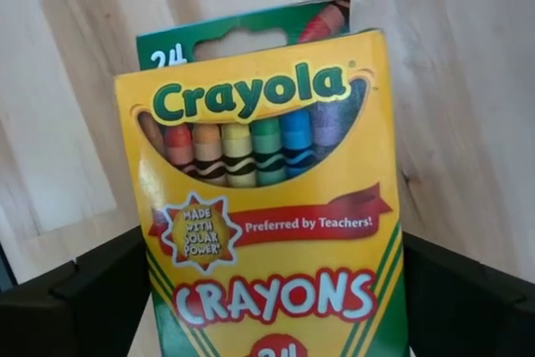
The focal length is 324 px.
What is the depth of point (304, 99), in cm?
7.6
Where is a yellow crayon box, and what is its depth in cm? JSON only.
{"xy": [255, 199], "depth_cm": 7.9}
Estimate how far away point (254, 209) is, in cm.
7.9
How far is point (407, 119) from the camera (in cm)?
10.1
